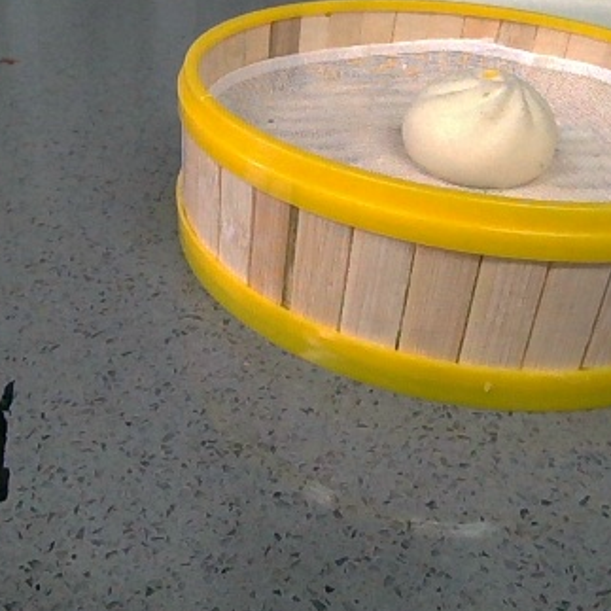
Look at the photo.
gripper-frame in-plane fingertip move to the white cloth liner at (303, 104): right by 2 cm, down by 4 cm
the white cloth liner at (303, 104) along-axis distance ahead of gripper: 26 cm
